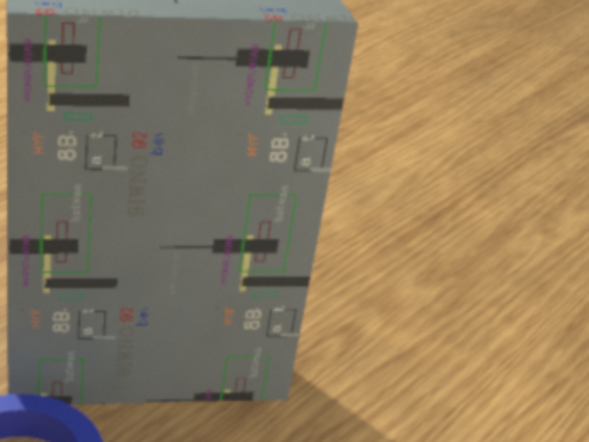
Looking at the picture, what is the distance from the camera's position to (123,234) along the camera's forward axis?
0.664 m

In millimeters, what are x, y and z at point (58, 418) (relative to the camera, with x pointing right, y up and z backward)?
(-153, -129, -680)

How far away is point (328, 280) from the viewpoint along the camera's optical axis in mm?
912

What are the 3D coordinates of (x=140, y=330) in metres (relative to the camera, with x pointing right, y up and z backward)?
(-0.103, -0.073, -0.707)

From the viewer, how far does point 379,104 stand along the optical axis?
4.054ft

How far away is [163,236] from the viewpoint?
0.671 meters

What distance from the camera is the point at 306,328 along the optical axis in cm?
84.8

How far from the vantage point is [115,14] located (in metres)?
0.590

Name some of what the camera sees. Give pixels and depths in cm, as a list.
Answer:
- box (166, 186): 65.3 cm

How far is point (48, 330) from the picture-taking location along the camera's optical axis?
27.15 inches

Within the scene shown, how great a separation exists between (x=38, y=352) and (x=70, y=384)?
37 millimetres

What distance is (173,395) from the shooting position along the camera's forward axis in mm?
743
